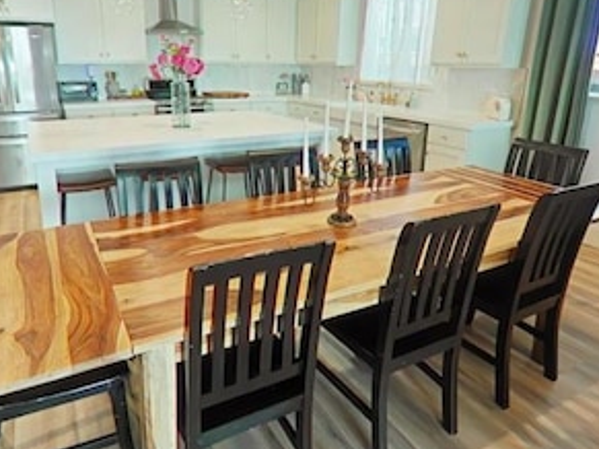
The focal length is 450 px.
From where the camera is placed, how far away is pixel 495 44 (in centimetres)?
379

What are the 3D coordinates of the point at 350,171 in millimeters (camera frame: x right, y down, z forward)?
(187, -241, 1887)

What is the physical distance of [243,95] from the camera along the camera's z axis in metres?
5.86

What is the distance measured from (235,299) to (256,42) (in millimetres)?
5302

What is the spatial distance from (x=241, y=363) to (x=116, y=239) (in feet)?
2.42

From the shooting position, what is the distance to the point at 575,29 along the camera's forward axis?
338 cm

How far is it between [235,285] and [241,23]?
516 centimetres

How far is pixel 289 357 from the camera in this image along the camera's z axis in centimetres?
141

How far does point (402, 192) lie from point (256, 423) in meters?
1.42

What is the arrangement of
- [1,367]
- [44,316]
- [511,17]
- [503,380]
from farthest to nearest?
[511,17] > [503,380] > [44,316] > [1,367]

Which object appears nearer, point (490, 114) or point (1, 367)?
point (1, 367)

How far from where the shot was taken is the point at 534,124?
12.5 ft

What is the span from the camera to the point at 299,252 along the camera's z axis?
1.19 metres

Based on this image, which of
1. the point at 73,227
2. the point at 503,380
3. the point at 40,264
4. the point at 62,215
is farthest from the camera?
the point at 62,215

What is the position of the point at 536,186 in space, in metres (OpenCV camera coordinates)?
(1.24, -0.25, 2.60)

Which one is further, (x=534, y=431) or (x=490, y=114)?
(x=490, y=114)

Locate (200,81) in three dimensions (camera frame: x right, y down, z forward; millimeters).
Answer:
(-1447, -2054, 5933)

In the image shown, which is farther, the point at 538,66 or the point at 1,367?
the point at 538,66

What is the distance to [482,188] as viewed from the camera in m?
2.52

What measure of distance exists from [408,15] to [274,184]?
3.43 m

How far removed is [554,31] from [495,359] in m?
2.68

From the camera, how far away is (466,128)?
12.9 ft

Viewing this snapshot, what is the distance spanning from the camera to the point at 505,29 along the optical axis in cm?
369
